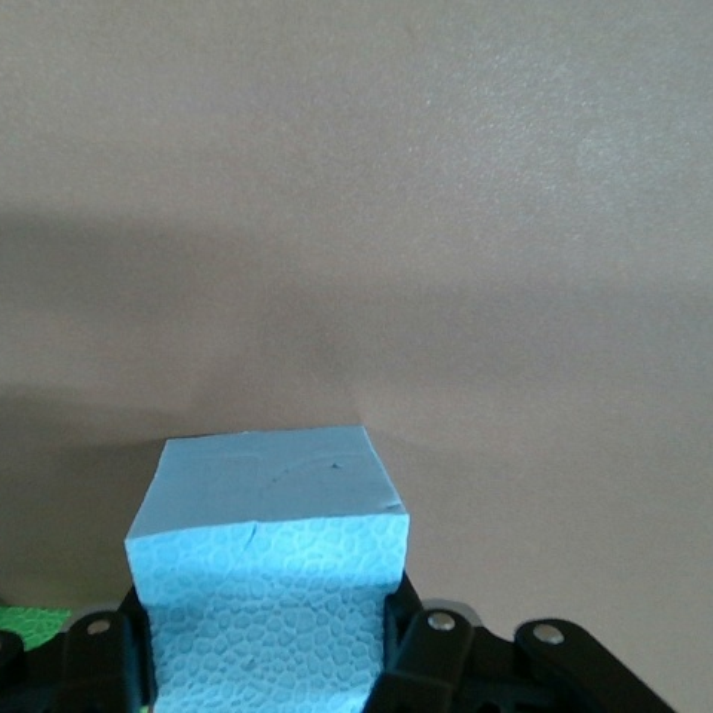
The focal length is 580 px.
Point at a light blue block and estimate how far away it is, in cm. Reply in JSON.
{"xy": [266, 542], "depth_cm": 11.8}
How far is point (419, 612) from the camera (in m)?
0.115
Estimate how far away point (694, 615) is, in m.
0.205
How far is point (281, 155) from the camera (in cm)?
15.4
